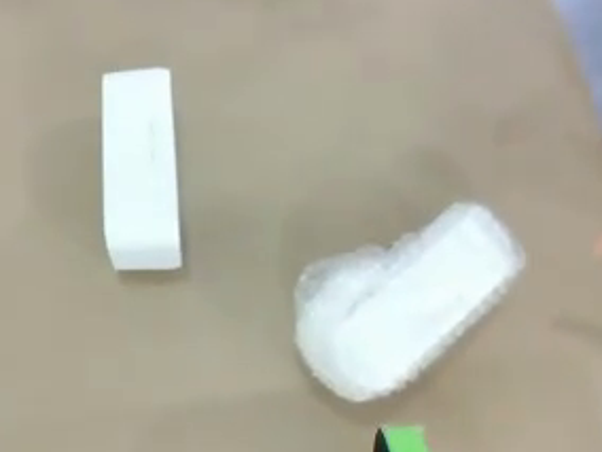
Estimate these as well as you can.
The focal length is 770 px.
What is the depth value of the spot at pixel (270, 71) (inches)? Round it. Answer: 24 inches
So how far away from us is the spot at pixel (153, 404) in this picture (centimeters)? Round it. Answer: 51 centimeters
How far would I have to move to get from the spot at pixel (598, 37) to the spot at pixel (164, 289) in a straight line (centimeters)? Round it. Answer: 167 centimeters
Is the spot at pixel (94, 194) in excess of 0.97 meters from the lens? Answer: No
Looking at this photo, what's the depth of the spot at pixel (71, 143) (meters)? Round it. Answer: 0.57 meters
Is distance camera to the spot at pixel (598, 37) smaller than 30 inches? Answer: No
